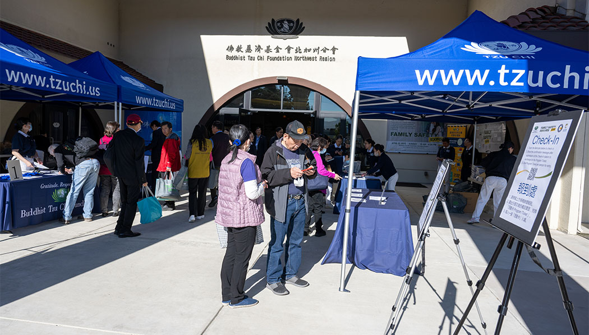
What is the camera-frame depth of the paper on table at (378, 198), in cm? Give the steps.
Opposite edges: (368, 198), (386, 199)
Physical size across the view ~ 24.0 cm
Size in the image = sqrt((386 - 368)**2 + (199 - 198)**2) = 18 px
Focal length ~ 390 px
Distance from the camera = focal length * physical size / size in the image = 390 * 24.0 / 18 = 520.0 cm
